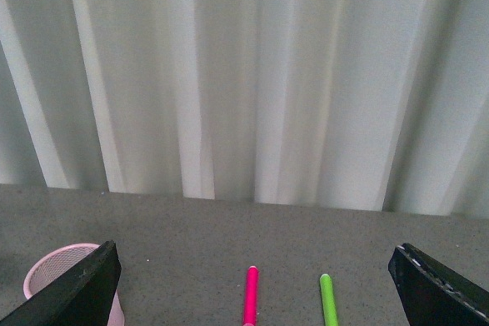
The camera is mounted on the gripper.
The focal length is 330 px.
(1) What is the remaining forward travel for the fingers to reach the pink pen seen at (252, 276)? Round it.
Solution: 0.26 m
(2) Tell me how the hand must move, in its own frame, to be at the green marker seen at (326, 288). Round it.
Solution: 0.13 m right, 0.28 m down, 0.23 m forward
(3) Is the target, the pink pen seen at (252, 276), left or right of where the fingers are?
Solution: right
